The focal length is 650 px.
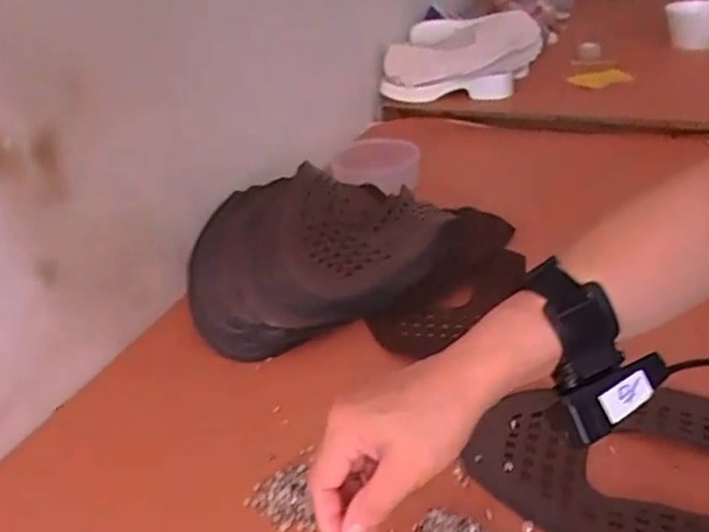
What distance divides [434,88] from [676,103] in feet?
2.28

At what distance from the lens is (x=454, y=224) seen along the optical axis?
748 mm

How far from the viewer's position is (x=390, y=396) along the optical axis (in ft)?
1.16

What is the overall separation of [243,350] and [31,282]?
8.33 inches

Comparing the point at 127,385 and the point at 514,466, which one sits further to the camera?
the point at 127,385

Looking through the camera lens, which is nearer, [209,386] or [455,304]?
[209,386]

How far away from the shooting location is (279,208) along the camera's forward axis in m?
0.73

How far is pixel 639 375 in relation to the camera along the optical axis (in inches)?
14.73

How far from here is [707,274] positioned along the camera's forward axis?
0.36 metres

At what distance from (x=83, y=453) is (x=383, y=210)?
0.39 m

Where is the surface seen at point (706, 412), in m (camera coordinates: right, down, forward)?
(0.294, 0.123, 0.546)

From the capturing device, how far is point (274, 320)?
2.171 feet

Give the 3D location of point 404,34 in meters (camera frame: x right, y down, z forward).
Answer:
(0.107, -0.492, 1.390)

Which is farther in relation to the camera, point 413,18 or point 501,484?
point 413,18

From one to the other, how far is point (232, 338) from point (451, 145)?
47.8 centimetres

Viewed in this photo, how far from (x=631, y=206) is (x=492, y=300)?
378mm

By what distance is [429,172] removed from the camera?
37.19 inches

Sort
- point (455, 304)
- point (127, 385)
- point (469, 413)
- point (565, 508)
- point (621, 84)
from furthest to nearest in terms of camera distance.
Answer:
point (621, 84) > point (455, 304) > point (127, 385) > point (565, 508) > point (469, 413)

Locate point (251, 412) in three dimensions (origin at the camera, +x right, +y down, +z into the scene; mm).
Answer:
(-95, 134, 600)

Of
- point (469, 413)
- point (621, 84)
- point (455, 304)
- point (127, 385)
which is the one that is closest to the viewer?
point (469, 413)

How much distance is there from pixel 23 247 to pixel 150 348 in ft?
0.51

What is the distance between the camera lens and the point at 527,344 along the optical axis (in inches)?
14.21

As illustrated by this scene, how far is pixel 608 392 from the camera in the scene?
0.37 metres
